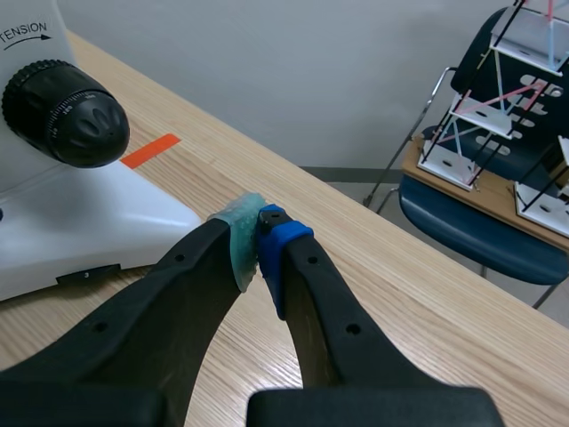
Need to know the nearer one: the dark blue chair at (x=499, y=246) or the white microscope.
Going with the white microscope.
